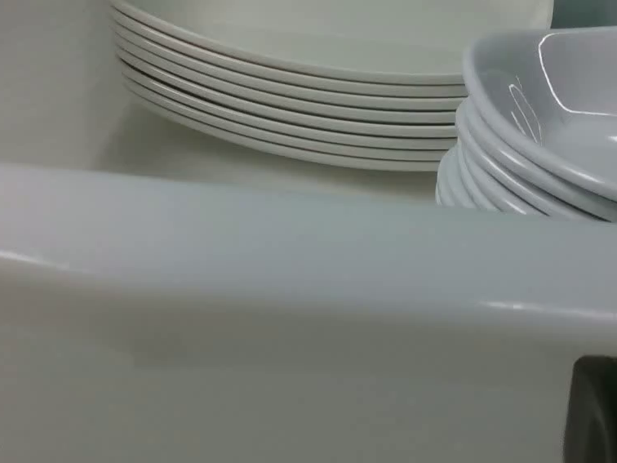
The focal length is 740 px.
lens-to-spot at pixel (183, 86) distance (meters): 0.371
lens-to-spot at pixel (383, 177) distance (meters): 0.391
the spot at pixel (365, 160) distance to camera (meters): 0.370
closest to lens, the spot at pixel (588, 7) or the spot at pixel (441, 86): spot at pixel (441, 86)
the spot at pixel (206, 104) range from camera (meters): 0.373
